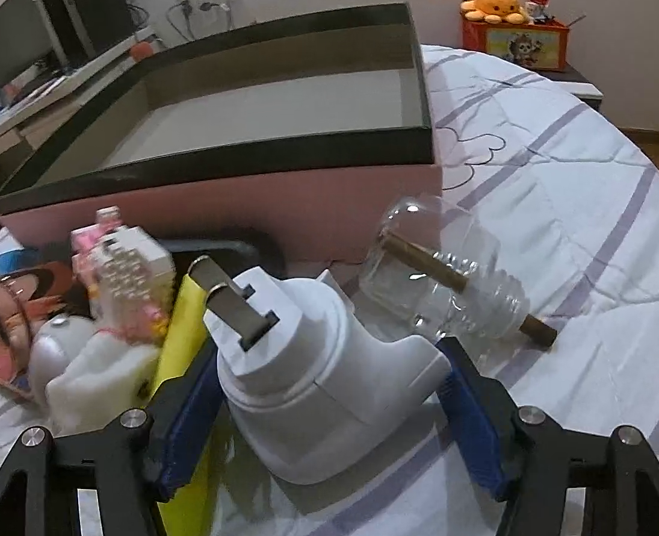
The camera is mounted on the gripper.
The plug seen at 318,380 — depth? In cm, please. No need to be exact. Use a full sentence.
The estimated depth of the plug seen at 318,380 from the camera is 8 centimeters.

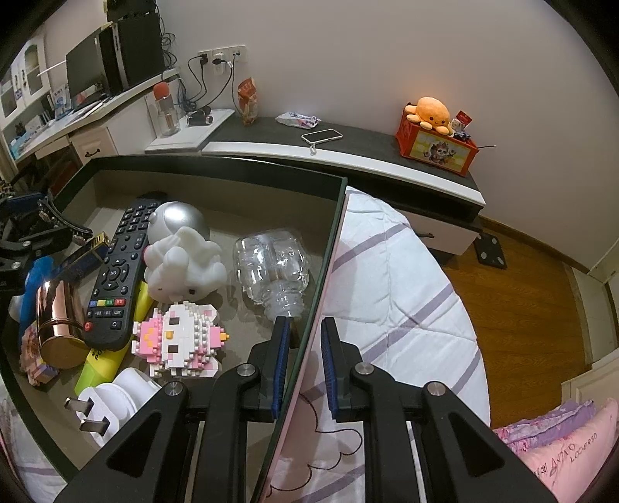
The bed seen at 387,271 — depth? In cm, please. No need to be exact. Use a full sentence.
The estimated depth of the bed seen at 387,271 from the camera is 17 centimeters.

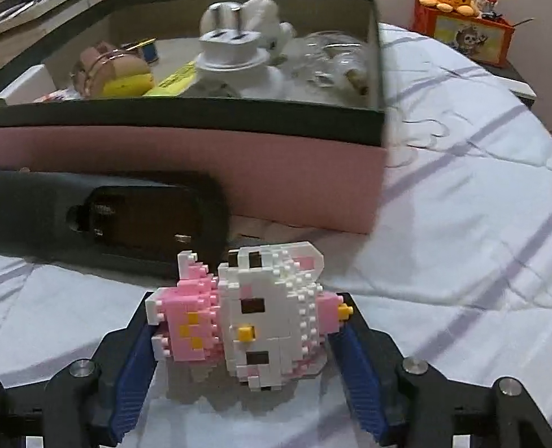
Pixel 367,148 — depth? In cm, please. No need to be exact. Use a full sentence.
The estimated depth of pixel 367,148 from the camera is 11 centimeters.

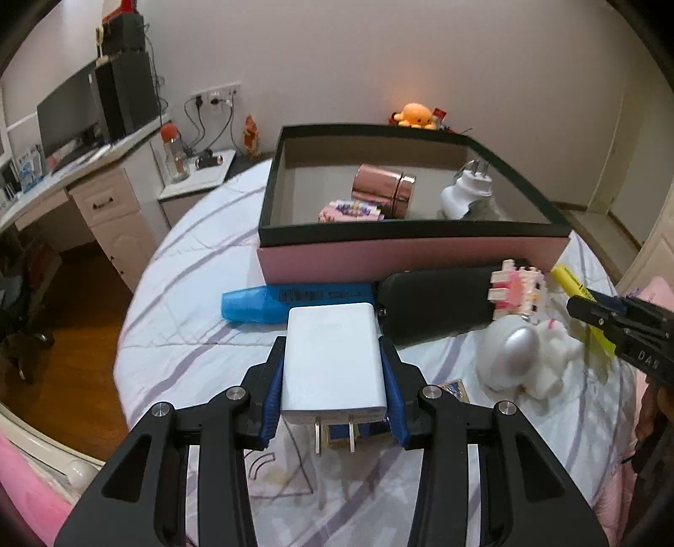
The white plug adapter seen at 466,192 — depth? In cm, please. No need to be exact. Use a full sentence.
The estimated depth of the white plug adapter seen at 466,192 from the camera is 21 centimeters.

